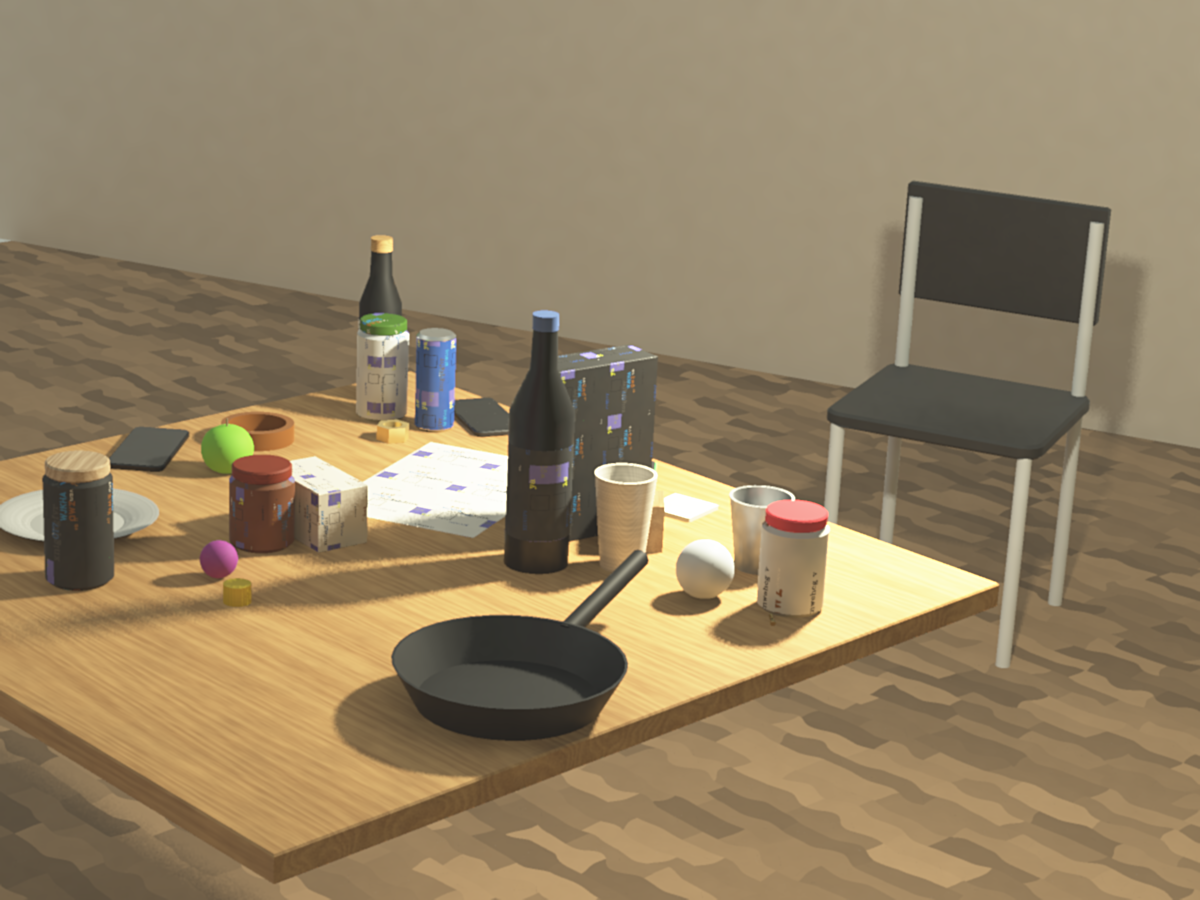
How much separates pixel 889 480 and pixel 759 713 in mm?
857

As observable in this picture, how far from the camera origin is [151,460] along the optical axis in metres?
3.12

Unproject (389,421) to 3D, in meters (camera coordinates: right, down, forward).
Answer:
(-0.282, -0.038, 3.274)

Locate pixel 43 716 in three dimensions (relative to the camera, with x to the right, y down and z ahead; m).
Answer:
(-0.547, 0.262, 2.399)

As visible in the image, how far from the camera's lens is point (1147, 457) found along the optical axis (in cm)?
611.3

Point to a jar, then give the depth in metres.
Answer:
[261,504], 2.819 metres

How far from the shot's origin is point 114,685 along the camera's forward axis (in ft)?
8.12

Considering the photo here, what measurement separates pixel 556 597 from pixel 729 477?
308.4 centimetres

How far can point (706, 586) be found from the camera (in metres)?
2.74

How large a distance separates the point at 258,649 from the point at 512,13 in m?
4.37

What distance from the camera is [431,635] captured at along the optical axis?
254.1cm

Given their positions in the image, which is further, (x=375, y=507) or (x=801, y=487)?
(x=801, y=487)

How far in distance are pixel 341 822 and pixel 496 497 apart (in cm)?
90.2

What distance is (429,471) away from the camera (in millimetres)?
3149

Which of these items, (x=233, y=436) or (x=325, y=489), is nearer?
(x=325, y=489)

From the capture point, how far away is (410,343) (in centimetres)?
678.5

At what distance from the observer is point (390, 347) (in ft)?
10.81

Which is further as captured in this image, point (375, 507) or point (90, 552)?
point (375, 507)
